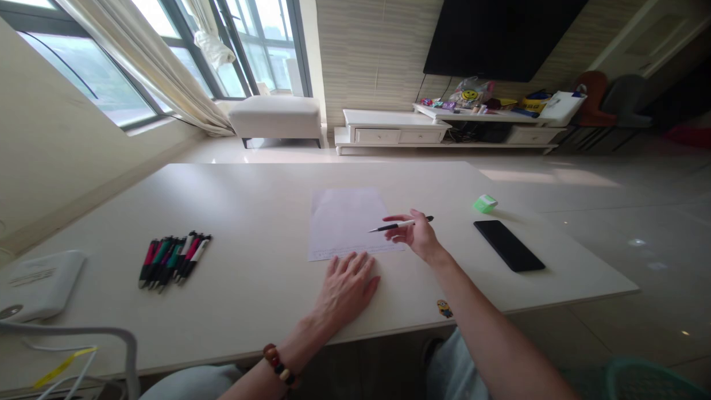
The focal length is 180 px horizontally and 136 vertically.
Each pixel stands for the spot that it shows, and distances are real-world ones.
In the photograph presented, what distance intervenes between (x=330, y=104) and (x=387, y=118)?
0.566 m

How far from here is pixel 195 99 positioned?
1.497 metres

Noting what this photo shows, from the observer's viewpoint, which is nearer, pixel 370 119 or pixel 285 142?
pixel 370 119

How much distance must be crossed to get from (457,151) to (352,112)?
1140mm

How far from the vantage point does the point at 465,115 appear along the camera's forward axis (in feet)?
5.016

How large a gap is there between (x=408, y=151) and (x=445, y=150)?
0.379m

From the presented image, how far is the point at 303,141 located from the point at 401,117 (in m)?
0.966

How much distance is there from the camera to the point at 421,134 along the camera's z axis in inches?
61.23

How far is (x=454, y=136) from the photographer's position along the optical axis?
1.713 m

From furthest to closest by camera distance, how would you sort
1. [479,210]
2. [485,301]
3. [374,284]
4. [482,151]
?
[482,151]
[479,210]
[374,284]
[485,301]

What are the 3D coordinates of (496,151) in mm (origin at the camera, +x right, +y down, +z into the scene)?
(1491, -680, 1807)

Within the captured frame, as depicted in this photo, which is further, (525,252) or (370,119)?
(370,119)

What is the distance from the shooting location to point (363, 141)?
151.9 centimetres

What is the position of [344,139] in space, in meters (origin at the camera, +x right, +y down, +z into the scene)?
(-0.092, -0.696, 1.588)

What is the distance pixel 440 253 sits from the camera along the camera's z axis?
292 mm

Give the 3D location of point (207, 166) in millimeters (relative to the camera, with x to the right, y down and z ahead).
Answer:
(-1475, -451, 1936)

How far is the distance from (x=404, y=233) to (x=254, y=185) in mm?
1919

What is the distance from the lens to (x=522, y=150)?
182.5 centimetres

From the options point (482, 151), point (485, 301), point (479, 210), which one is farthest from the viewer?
point (482, 151)

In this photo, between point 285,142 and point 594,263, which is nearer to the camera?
point 594,263

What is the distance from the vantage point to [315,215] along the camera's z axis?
0.489m

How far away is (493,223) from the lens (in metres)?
0.466

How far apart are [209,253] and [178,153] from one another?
121.8 cm
